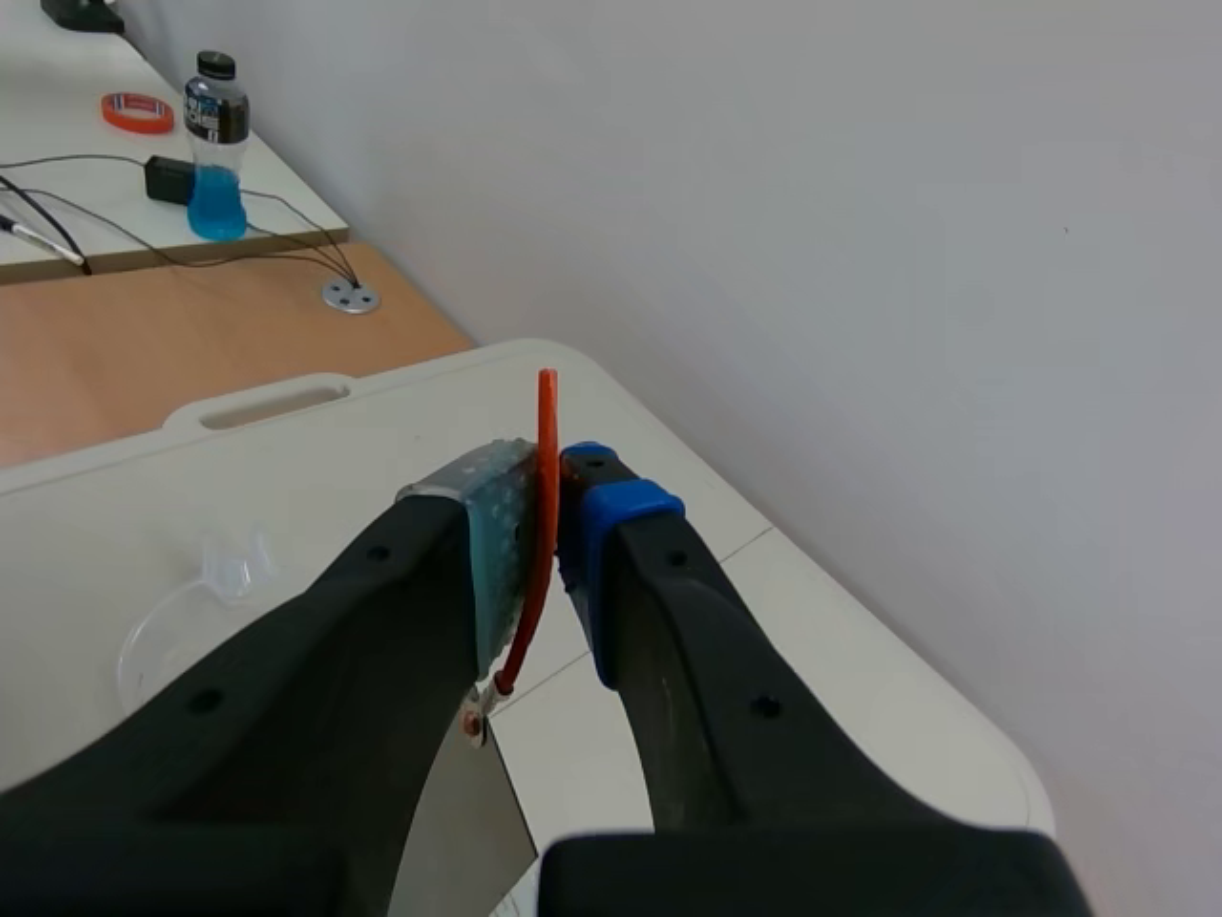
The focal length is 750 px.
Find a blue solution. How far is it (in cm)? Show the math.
Location: (214, 211)
Opposite edges: (216, 167), (216, 239)
Size in pixels = 239 - 167 = 72 px
Actual size ~ 9.0 cm
Depth = focal length * actual size / size in pixels = 750 * 9.0 / 72 = 93.8 cm
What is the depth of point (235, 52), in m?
1.166
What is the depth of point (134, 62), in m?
1.213
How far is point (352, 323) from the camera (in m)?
0.946
